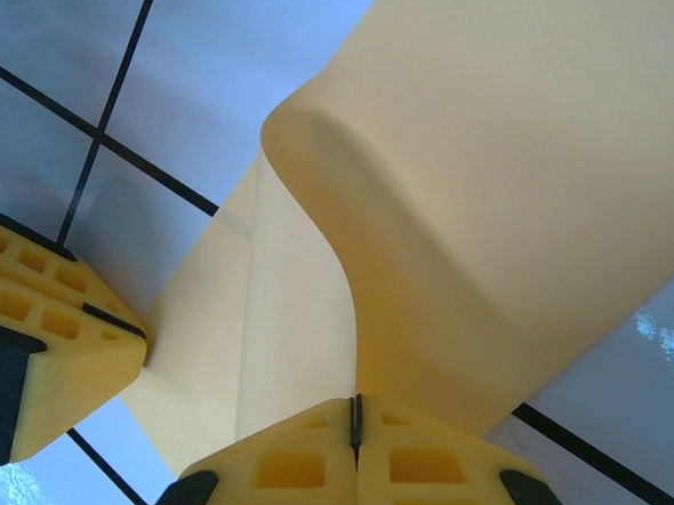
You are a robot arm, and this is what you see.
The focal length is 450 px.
A string stretched from point (x=30, y=23) to the sheet at (x=496, y=174) would measure 7.1 inches.
Looking through the camera, point (x=189, y=352) is about 5.6 inches away.
The Euclidean distance from point (x=51, y=366) to point (x=347, y=168) measures 3.5 inches.
As the crow flies, point (x=173, y=37) to point (x=278, y=231) is 2.9 inches.
A straight line from point (x=526, y=437) to point (x=189, y=352) would be 3.9 inches long.
